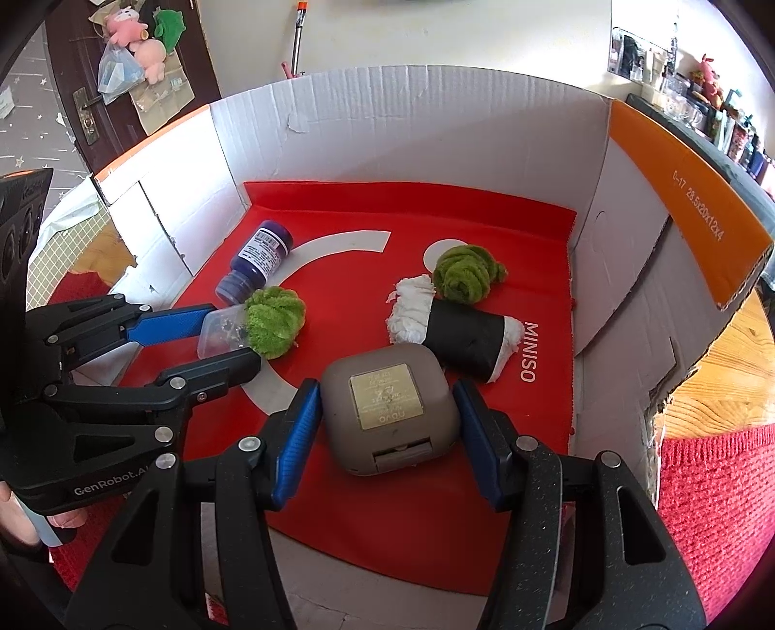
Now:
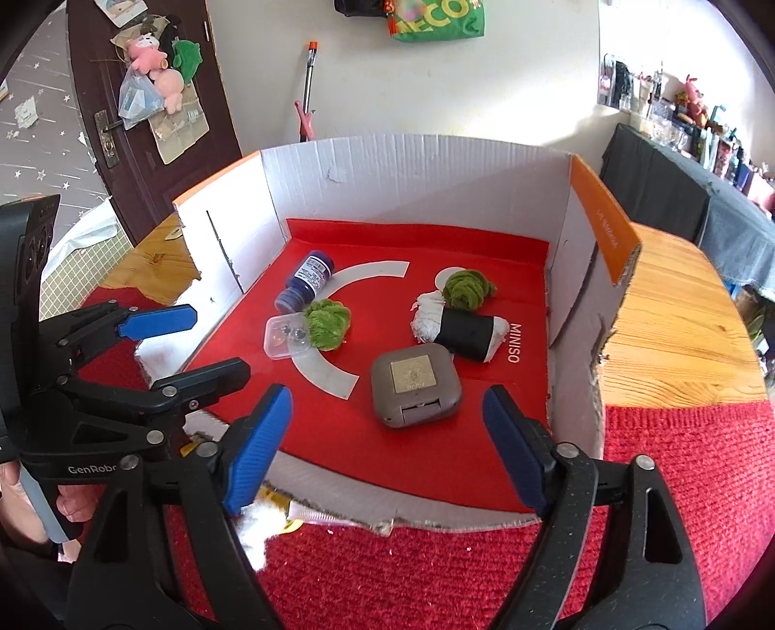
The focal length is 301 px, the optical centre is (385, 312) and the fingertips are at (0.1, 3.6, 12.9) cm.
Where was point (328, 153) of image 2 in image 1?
[287, 97]
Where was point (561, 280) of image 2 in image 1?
[594, 266]
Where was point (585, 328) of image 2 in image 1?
[639, 348]
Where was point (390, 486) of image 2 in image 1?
[351, 561]
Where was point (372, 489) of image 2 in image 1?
[325, 564]
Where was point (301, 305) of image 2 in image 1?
[246, 293]
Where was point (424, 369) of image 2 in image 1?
[402, 387]
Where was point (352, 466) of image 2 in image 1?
[301, 527]
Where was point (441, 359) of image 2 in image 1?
[427, 372]
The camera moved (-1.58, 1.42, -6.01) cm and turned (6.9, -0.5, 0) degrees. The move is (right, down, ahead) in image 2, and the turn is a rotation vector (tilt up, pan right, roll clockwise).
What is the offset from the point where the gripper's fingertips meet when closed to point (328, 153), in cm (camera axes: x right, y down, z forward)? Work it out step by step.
Same point in image 1: (287, 97)
Lens distortion: too large to triangulate
Depth by eye ≈ 23.5 cm
Right of the camera ≈ -5.0 cm
Down from the camera ≈ -14.0 cm
From the fingertips = (right, down, depth) - fingertips = (-5.0, -14.0, 23.5) - (0.1, 3.6, 12.9) = (-5.1, -17.6, 10.6) cm
Between the fingers? no
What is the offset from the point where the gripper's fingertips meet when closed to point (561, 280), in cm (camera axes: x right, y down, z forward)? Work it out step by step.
Same point in image 1: (594, 266)
Lens distortion: too large to triangulate
Depth by eye ≈ 19.4 cm
Right of the camera ≈ 13.0 cm
Down from the camera ≈ -2.3 cm
From the fingertips = (right, down, depth) - fingertips = (13.0, -2.3, 19.4) - (0.1, 3.6, 12.9) = (12.9, -5.9, 6.5) cm
Between the fingers? no
